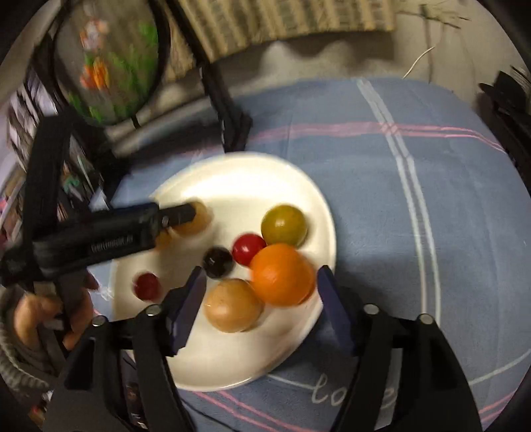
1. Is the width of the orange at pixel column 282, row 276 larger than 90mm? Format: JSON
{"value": false}
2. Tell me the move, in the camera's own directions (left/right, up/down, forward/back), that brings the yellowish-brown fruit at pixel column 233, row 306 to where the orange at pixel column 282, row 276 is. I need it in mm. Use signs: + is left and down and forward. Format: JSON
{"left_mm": -35, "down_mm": -26, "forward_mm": -8}
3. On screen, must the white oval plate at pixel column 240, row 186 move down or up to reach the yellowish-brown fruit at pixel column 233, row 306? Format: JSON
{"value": "down"}
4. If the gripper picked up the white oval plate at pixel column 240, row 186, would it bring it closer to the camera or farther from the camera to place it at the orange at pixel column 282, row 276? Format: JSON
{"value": "closer"}
